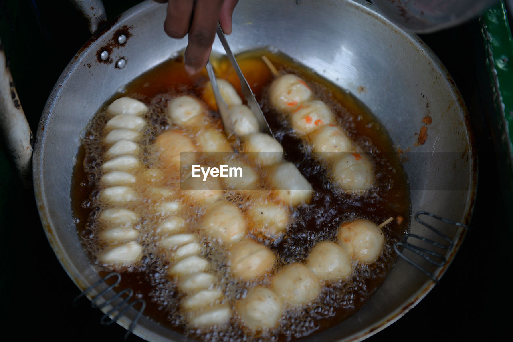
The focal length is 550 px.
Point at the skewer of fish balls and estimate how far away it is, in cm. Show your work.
Location: (121, 183)
Endpoints: (118, 266), (126, 97)
Size in pixels = √((126 − 118)² + (266 − 97)²) = 169 px
True size ≈ 15.3 cm
Distance from the camera = focal length × true size / size in pixels = 550 × 15.3 / 169 = 49.8 cm
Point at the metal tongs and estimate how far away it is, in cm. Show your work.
Location: (243, 89)
Endpoints: (218, 23), (271, 135)
Size in pixels = √((271 − 218)² + (135 − 23)²) = 124 px
True size ≈ 12.2 cm
Distance from the camera = focal length × true size / size in pixels = 550 × 12.2 / 124 = 54.1 cm
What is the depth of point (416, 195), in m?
0.520
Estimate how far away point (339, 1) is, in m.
0.565
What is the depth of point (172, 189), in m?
0.502
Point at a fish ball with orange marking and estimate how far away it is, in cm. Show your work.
Location: (260, 308)
Endpoints: (237, 312), (282, 305)
Size in pixels = √((282 − 237)² + (312 − 305)²) = 46 px
True size ≈ 3.7 cm
Distance from the camera = focal length × true size / size in pixels = 550 × 3.7 / 46 = 44.2 cm
